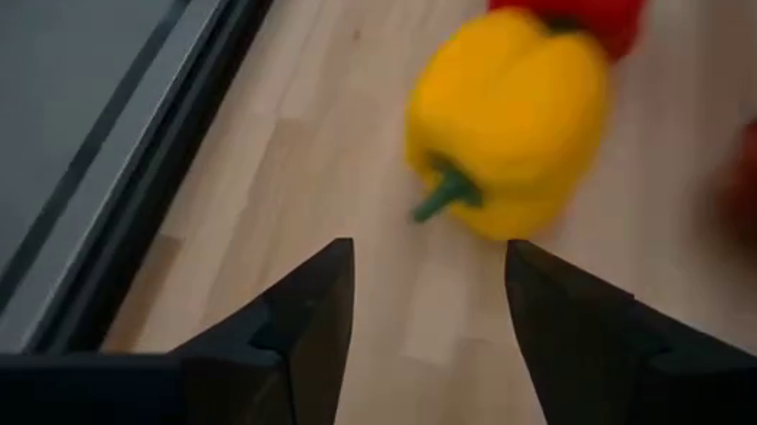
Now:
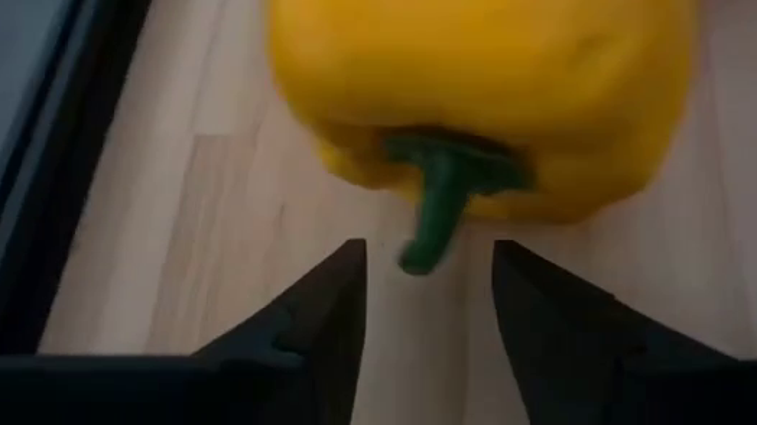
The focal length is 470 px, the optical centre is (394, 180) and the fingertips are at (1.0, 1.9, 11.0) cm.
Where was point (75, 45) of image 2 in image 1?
[219, 47]
